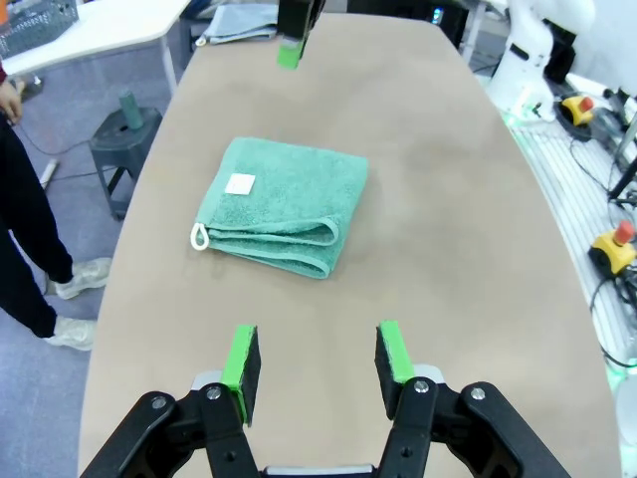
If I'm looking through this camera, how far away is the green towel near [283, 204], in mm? 436 millimetres.
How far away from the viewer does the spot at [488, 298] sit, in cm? 38.0 centimetres.
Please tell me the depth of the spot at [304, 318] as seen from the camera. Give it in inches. 14.2 inches.
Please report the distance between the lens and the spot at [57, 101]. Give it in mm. 2107 millimetres.
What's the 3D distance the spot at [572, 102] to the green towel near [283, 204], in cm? 94.9 centimetres.
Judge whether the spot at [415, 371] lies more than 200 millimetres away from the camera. No.
